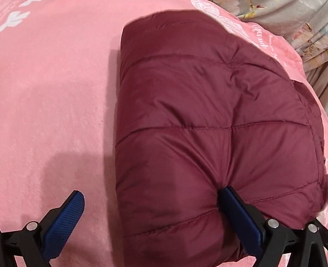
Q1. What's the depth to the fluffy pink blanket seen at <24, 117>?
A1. 4.8 inches.

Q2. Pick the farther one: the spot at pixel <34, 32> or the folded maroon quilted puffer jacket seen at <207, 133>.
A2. The spot at pixel <34, 32>.

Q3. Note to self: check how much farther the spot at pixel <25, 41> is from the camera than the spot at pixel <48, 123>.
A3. 2.3 inches.

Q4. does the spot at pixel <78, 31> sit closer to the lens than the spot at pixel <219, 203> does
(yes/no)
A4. No.

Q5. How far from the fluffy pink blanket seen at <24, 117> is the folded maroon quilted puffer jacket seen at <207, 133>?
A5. 6.7 inches.

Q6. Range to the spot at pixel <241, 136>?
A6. 4.3 inches.

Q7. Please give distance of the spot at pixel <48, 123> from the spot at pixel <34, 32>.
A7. 10.0 inches.

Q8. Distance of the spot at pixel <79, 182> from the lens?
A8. 4.5 inches.

